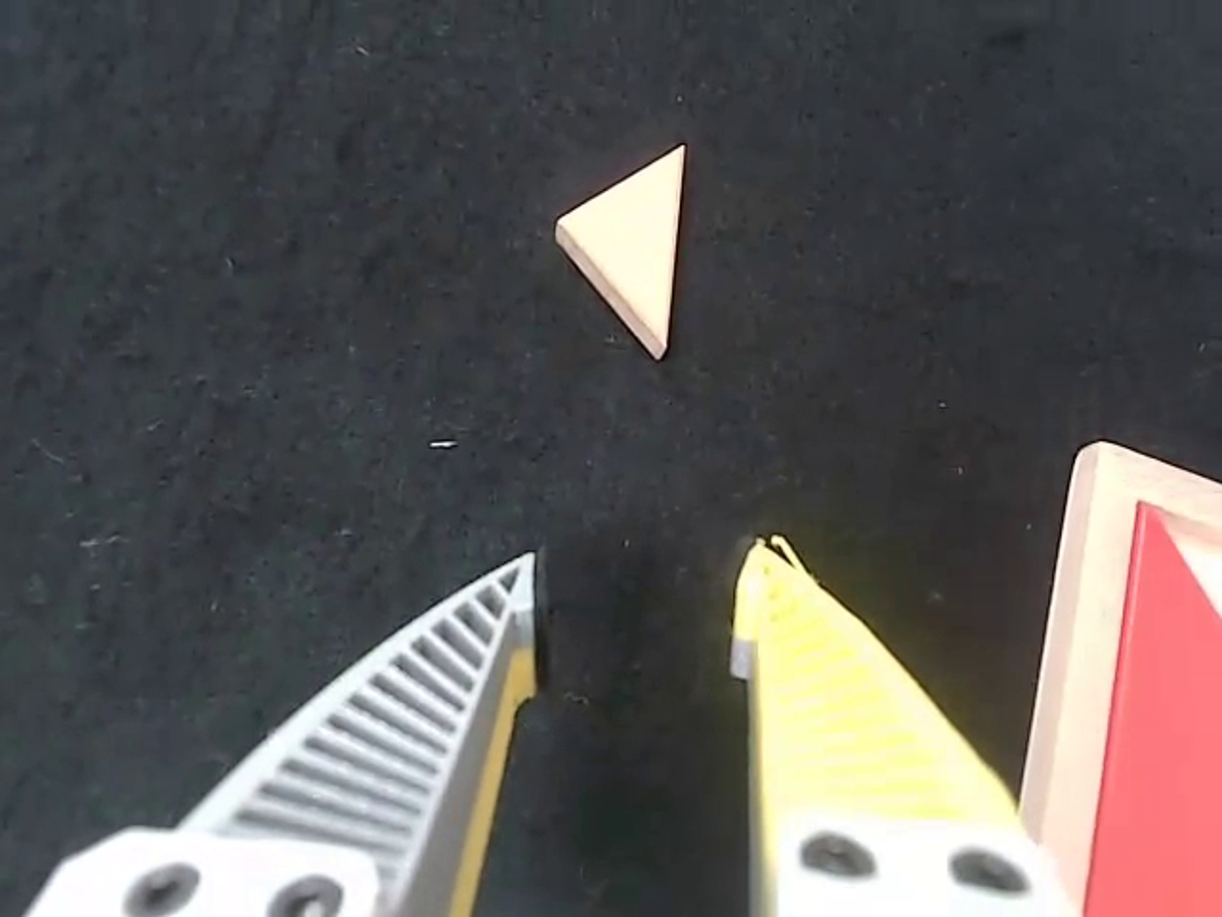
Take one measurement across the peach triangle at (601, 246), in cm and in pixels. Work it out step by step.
Physical size ≈ 2.5 cm
Opposite edges: (558, 243), (676, 253)
Apparent size = √((676 − 558)² + (253 − 243)²) = 118 px
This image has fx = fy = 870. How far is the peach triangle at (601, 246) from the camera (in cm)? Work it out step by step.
Depth = focal length × physical size / apparent size = 870 × 2.5 / 118 = 18.4 cm
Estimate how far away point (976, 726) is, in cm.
16.7
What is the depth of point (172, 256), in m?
0.17
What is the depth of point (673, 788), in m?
0.16
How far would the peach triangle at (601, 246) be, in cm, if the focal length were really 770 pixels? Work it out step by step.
Depth = focal length × physical size / apparent size = 770 × 2.5 / 118 = 16.3 cm
